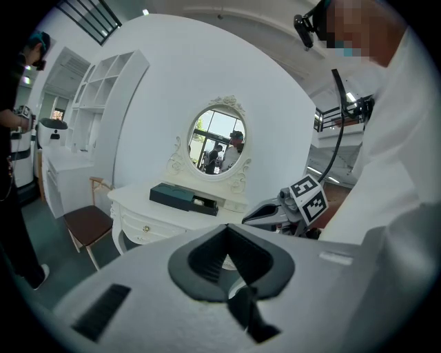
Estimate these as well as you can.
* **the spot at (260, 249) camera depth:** 6.2 cm
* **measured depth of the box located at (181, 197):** 60.7 cm
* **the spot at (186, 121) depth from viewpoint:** 81.5 cm
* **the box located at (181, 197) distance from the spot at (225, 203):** 35.3 cm
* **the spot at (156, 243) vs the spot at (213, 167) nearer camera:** the spot at (156, 243)
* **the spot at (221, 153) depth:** 91.8 cm
